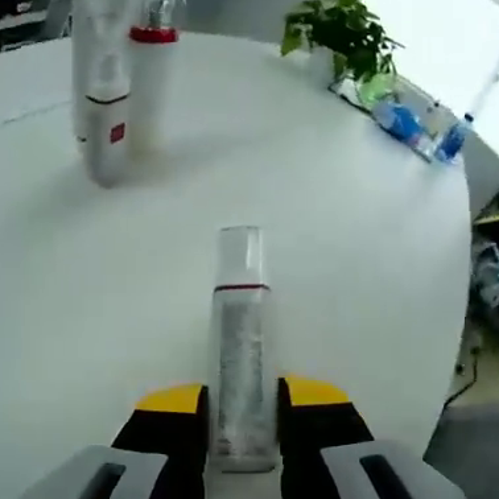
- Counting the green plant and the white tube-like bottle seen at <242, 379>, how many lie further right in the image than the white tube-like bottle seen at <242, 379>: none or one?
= one
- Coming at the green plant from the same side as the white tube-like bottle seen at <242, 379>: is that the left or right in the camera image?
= left
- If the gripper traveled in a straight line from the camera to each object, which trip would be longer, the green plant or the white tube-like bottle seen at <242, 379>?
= the green plant
